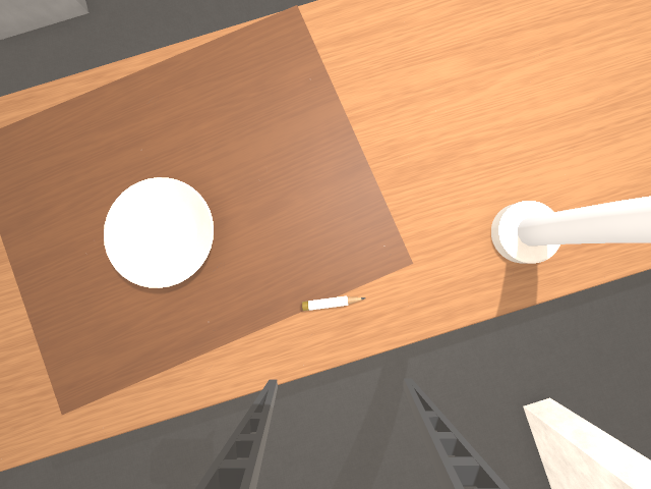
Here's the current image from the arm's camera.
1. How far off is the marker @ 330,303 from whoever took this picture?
14.7in
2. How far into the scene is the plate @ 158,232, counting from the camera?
15.4in
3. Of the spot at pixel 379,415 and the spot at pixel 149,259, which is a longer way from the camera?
the spot at pixel 379,415
